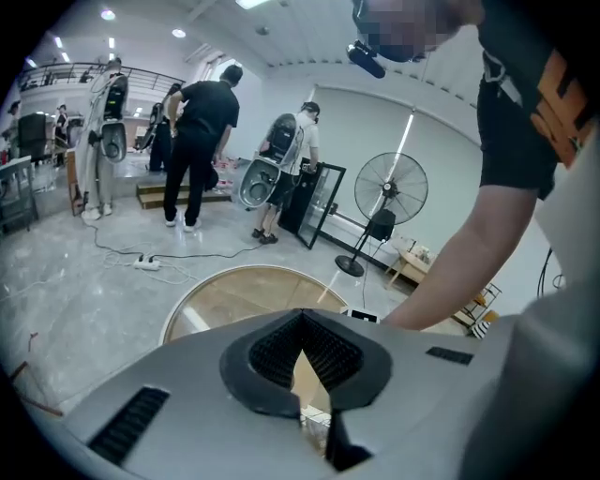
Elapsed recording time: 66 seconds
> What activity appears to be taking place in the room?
People working with equipment, some wearing backpack-like devices
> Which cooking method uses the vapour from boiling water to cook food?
Steaming
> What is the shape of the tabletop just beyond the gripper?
Round
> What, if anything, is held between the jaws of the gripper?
Nothing visible
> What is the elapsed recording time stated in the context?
The elapsed recording time is 66 seconds.
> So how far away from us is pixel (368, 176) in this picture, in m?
1.33 metres
